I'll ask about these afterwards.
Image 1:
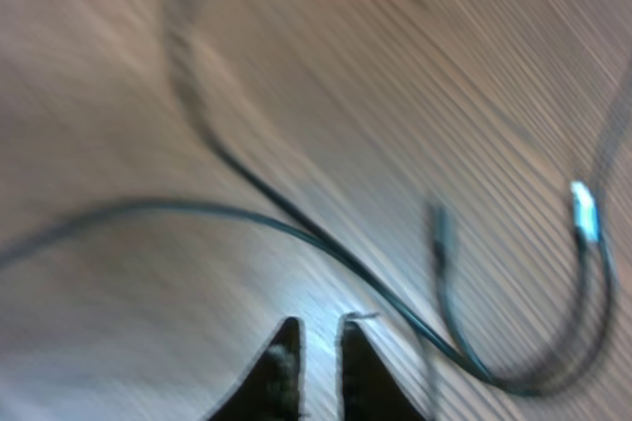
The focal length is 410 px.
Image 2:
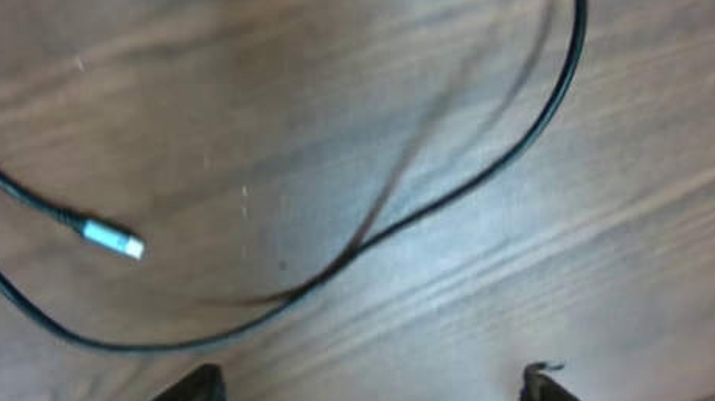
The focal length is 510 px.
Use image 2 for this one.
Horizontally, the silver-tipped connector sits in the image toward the left.
